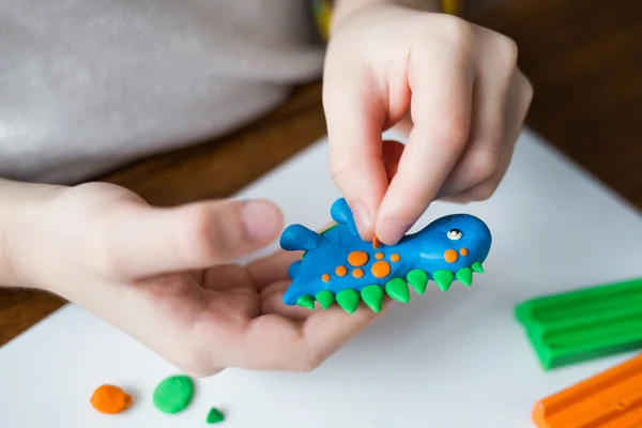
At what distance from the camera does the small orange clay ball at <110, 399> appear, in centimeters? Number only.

29.7

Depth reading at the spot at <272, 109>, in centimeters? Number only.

37.4

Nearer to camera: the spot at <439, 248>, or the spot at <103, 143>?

spot at <439, 248>

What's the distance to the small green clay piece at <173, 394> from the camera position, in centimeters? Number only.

30.0

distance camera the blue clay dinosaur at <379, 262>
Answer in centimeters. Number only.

28.1

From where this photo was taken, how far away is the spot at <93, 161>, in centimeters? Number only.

34.5

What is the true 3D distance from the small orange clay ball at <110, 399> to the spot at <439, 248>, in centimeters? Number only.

10.8

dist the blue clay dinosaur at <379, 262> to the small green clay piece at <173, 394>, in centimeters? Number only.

7.6

